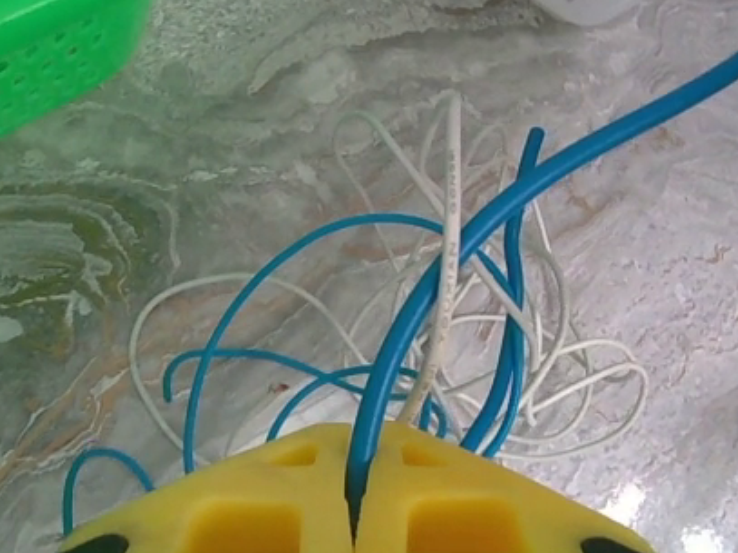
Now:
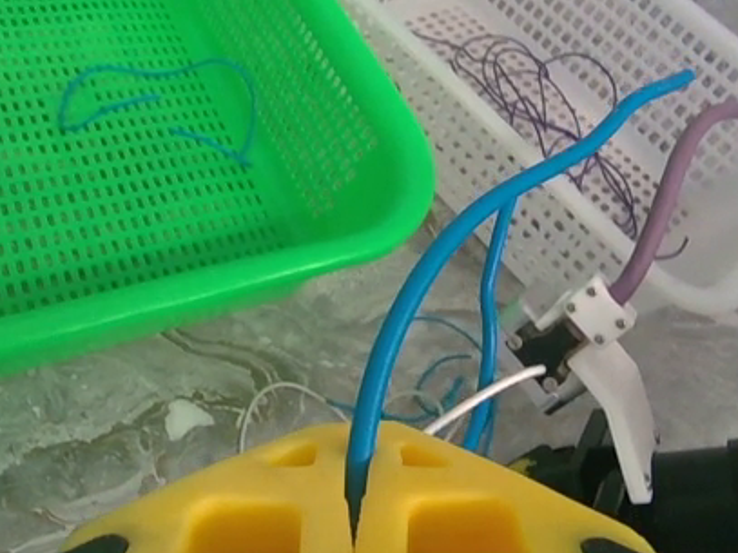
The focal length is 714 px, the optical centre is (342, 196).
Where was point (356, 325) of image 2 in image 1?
[240, 98]
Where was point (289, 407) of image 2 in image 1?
[151, 265]
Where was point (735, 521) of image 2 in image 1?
moved
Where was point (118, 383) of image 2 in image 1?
out of view
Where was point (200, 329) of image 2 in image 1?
out of view
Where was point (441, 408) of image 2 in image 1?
[405, 197]
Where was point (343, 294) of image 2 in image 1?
[206, 54]
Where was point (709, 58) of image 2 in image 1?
out of view
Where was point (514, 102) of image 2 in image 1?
out of view
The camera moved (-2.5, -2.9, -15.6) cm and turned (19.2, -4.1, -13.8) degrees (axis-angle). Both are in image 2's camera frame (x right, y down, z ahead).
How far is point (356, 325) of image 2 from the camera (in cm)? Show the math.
Match in image 1: (240, 98)
Lens distortion: small
Corrected for the turn = (240, 98) rotated by (-19.2, 4.1, 13.8) degrees = (289, 322)
Shift in x = 289 - 356 = -67 px
Pixels from centre = 289 - 342 = -53 px
Depth = (focal length * move right - pixels from centre * move ahead) / shift = (714 * (-2.5) - (-53) * (-15.6)) / (-67) = (-1785 - 826.8) / (-67) = -2611.8 / (-67) = 39.0 cm
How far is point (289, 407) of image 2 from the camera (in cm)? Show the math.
Match in image 1: (151, 265)
Lens distortion: small
Corrected for the turn = (151, 265) rotated by (-19.2, 4.1, 13.8) degrees = (150, 472)
Shift in x = 150 - 289 = -139 px
Pixels from centre = 150 - 342 = -192 px
Depth = (focal length * move right - pixels from centre * move ahead) / shift = (714 * (-2.5) - (-192) * (-15.6)) / (-139) = (-1785 - 2995.2) / (-139) = -4780.2 / (-139) = 34.4 cm
